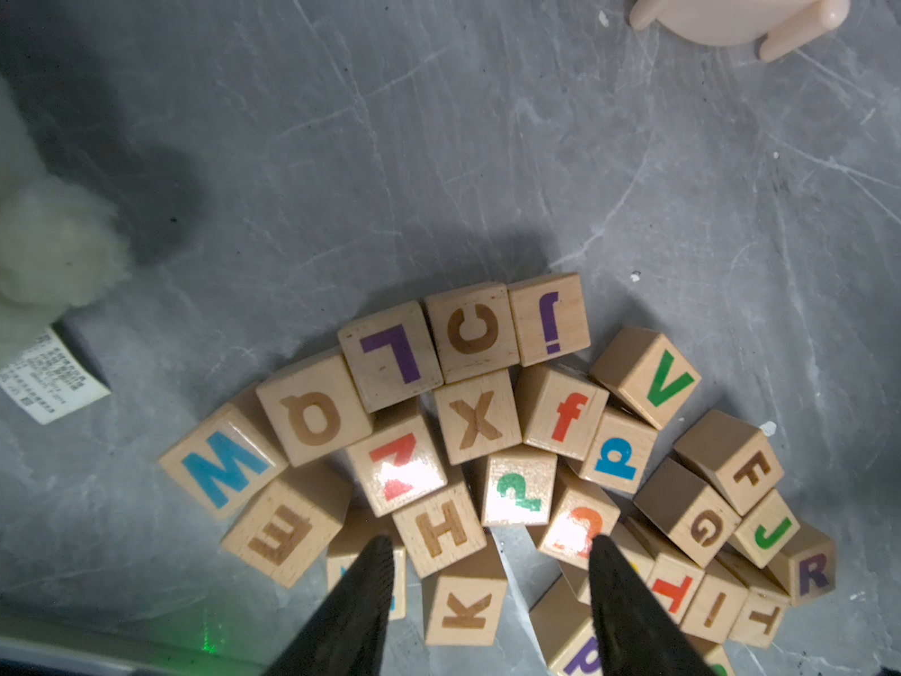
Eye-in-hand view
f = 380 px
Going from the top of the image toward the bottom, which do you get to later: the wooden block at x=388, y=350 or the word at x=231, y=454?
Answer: the word
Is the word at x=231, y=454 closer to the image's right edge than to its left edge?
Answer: no
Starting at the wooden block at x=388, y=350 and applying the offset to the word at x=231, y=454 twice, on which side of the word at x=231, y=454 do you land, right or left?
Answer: left
